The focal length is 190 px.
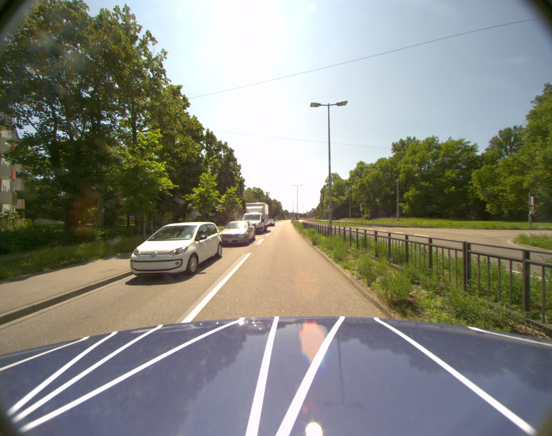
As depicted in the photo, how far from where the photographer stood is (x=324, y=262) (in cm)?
694

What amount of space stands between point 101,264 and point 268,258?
6032 mm

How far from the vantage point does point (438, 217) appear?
50163 mm

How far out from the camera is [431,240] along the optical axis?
13614 mm

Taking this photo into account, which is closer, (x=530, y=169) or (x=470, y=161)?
(x=530, y=169)

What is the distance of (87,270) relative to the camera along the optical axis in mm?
6223

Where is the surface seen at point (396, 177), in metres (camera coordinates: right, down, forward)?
(37.96, -13.65, 61.46)

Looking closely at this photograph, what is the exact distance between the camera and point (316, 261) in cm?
732

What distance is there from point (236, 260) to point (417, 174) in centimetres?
6758

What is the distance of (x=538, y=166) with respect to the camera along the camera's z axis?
2848 cm

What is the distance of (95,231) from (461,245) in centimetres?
2221

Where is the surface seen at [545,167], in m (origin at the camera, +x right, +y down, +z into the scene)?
(38.97, -7.64, 28.09)

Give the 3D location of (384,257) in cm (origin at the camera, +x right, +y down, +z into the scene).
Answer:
(309, 107, 554)

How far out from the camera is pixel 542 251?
857 cm

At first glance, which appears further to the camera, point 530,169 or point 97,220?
point 530,169

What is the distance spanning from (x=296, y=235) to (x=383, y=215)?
53.4 metres

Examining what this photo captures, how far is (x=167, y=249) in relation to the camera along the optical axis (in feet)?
17.2

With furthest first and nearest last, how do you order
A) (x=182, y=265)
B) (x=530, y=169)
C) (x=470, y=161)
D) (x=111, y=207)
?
(x=470, y=161) → (x=530, y=169) → (x=111, y=207) → (x=182, y=265)

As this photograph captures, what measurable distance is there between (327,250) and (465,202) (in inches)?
2774

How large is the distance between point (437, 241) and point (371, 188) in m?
57.7

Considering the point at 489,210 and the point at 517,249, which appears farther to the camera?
the point at 489,210

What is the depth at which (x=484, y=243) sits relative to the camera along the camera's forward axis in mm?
11550

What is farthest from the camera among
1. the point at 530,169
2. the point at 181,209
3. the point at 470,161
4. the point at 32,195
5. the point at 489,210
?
the point at 470,161
